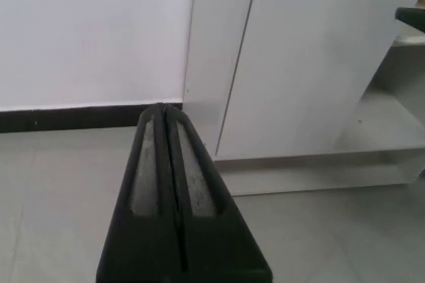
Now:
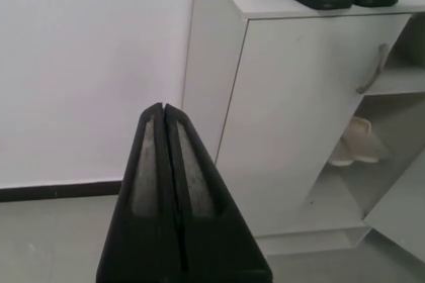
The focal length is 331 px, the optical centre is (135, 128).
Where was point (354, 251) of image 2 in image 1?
[413, 189]
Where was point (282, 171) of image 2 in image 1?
[340, 29]
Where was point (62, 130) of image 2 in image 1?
[39, 24]
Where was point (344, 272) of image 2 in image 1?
[403, 213]
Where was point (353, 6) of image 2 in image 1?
out of view
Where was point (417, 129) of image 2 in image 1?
out of view
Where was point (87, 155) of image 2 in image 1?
[73, 65]
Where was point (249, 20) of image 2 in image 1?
out of view
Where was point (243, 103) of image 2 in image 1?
out of view
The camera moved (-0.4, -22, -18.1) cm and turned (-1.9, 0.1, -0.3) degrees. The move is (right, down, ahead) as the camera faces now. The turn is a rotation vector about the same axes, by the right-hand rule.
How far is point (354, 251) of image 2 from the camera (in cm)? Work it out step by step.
In image 1: (413, 189)
Lens distortion: too large to triangulate
Estimated depth ≈ 87.5 cm
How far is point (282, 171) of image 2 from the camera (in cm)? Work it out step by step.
In image 1: (340, 29)
Lens distortion: small
Without the rotation = (340, 29) rotated by (1.9, -0.1, 0.3) degrees = (342, 18)
Shift in y = 18 - 171 = -153 px
Pixels from centre = 18 - 128 = -110 px
Depth = (focal length * move down - pixels from centre * move ahead) / shift = (331 * (-22) - (-110) * (-18.1)) / (-153) = (-7282 - 1991) / (-153) = -9273 / (-153) = 60.6 cm
